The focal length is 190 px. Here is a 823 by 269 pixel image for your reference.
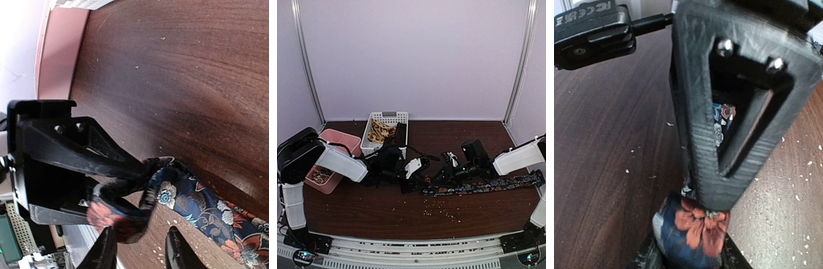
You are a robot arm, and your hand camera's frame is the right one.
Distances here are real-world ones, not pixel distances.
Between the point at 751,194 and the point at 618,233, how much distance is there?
118 millimetres

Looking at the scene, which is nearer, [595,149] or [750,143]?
[750,143]

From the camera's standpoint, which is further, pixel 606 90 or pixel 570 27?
pixel 606 90

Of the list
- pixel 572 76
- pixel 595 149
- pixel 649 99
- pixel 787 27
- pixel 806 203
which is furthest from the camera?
pixel 572 76

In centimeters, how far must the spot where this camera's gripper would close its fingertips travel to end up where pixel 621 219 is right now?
7.3

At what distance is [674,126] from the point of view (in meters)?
0.198

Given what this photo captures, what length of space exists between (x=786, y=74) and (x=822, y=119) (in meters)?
0.214

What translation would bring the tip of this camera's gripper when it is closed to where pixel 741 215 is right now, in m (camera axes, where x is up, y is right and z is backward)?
(-0.011, 0.044, -0.052)

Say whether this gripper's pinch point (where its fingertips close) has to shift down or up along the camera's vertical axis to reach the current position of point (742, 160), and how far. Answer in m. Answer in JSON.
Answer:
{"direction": "up", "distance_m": 0.045}

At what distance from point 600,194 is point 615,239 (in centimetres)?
4.2

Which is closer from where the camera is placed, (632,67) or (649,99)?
(649,99)

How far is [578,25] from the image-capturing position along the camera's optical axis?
0.071m

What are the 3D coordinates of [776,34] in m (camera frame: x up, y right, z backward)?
(0.038, 0.033, -0.059)

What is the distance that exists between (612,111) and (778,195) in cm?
19.7

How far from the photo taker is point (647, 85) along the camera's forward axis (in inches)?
9.34

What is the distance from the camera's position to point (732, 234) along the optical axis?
0.439 ft

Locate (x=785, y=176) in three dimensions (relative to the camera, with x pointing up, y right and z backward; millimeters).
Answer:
(-41, 96, -166)

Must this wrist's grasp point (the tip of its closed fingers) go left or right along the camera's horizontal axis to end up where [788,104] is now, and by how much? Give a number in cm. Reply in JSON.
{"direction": "right", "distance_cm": 4.0}

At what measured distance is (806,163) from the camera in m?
0.176

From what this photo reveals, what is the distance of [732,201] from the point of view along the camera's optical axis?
74 mm

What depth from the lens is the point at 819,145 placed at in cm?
19.1

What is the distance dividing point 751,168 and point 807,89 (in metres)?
0.041

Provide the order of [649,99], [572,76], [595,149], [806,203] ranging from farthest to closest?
[572,76] > [649,99] > [595,149] > [806,203]

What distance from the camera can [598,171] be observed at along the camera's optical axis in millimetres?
162

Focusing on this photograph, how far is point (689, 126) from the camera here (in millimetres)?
67

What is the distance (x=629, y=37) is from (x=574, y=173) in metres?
0.139

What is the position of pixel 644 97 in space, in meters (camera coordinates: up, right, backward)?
(0.046, -0.053, -0.223)
